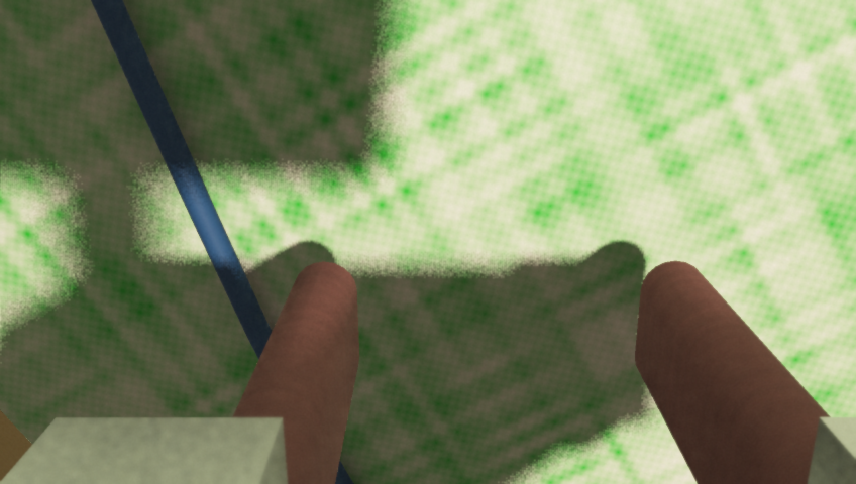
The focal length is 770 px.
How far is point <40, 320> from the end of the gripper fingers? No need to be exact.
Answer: 9 cm
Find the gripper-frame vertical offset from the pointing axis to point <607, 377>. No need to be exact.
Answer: down: 2 cm
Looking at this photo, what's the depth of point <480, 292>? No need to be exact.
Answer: 14 cm
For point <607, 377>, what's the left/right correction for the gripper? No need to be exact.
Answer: right: 2 cm
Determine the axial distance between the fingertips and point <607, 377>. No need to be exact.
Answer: 2 cm
